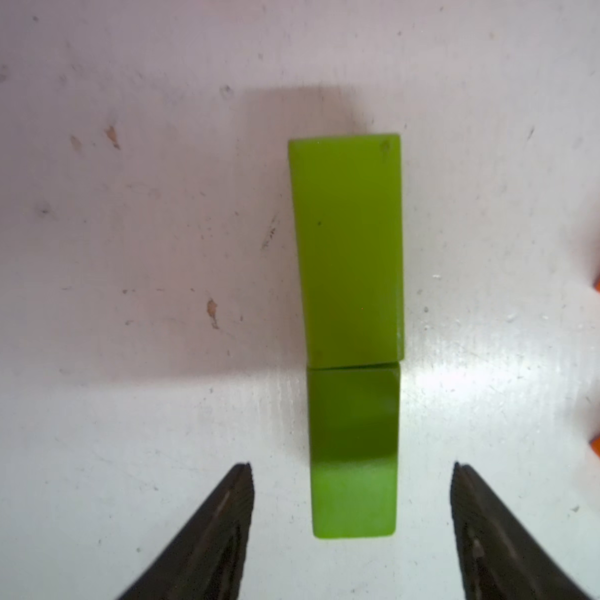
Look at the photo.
Depth-wise, along the approach, the green block at x=345, y=171 lies in front of the fingers by 30 mm.
Getting the TCP in line with the green block at x=345, y=171 takes 1 mm to the left and 75 mm up.
